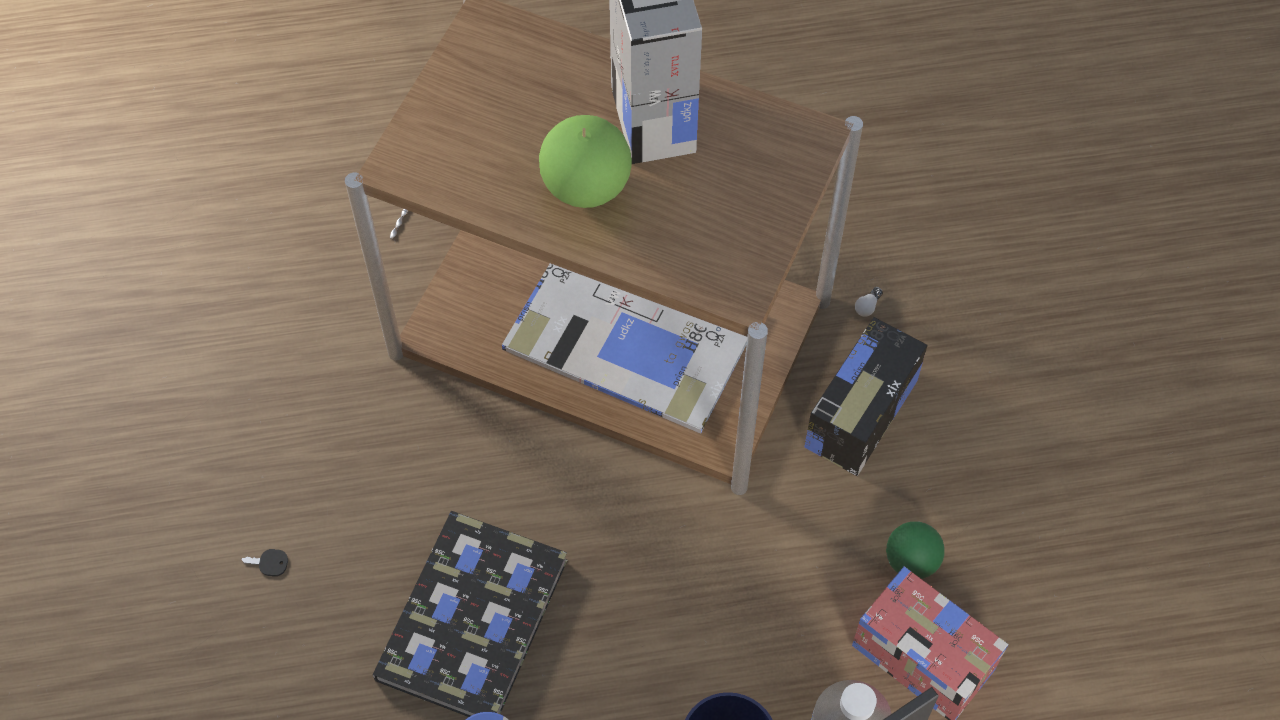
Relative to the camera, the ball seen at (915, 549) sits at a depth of 1.71 m.
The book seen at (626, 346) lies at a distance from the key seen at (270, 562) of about 0.42 m.
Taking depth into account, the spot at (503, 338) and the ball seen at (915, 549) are 0.48 m apart.
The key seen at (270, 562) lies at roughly 1.76 m from the camera.
